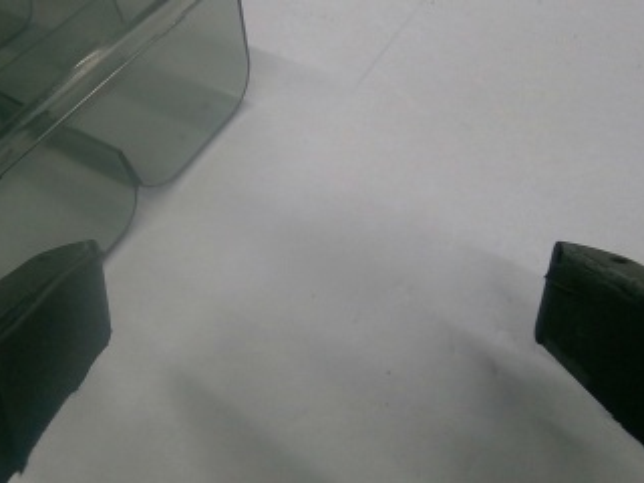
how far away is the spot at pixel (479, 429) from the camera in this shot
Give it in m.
0.102 meters
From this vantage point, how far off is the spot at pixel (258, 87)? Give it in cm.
16.3 centimeters
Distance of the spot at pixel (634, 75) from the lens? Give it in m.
0.163 meters
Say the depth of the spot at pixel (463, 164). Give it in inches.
5.6 inches
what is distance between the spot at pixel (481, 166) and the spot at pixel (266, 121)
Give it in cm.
7.3 centimeters
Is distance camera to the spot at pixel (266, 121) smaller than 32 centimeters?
yes
